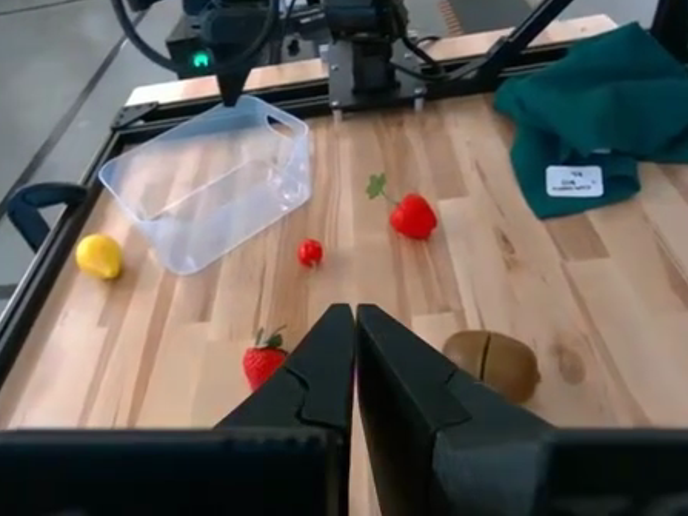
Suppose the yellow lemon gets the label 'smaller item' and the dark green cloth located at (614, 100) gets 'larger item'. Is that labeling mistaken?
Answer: no
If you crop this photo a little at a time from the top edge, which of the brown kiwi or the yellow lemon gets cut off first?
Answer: the yellow lemon
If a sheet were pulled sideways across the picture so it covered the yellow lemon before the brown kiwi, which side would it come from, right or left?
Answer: left
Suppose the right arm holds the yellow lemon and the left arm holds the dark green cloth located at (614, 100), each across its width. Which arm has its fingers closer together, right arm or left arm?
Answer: right arm
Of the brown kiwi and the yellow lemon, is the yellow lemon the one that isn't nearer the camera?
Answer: yes
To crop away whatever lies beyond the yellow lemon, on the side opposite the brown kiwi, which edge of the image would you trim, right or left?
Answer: left
